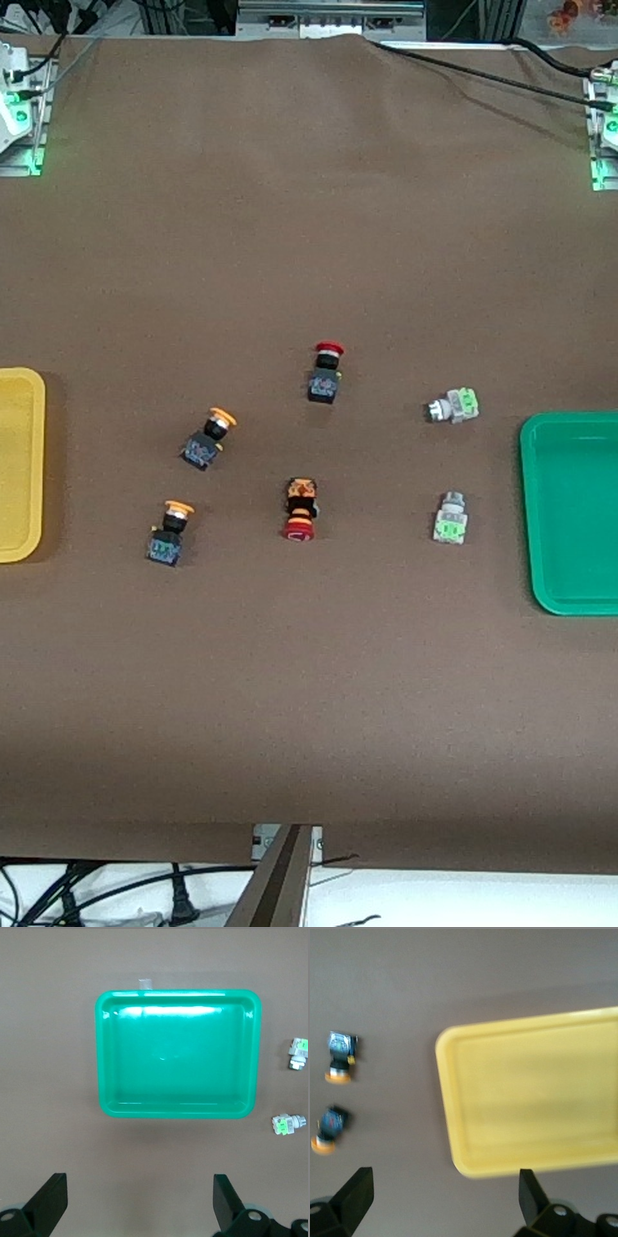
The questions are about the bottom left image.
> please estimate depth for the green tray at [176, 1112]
The green tray at [176, 1112] lies at roughly 53.9 cm from the camera.
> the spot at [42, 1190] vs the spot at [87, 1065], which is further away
Comparing how far the spot at [42, 1190] and the spot at [87, 1065] are from the camera, the farther is the spot at [87, 1065].
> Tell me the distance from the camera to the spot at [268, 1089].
Relative to the camera, the spot at [268, 1089] sits at a depth of 54.5 cm.
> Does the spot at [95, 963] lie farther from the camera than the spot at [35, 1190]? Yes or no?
No.
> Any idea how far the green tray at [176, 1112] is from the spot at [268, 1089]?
The actual distance between the green tray at [176, 1112] and the spot at [268, 1089] is close to 21.0 cm.
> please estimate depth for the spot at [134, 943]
The spot at [134, 943] appears at a camera distance of 49.7 cm.
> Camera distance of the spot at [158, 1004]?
The distance from the camera to the spot at [158, 1004] is 51.7 cm.
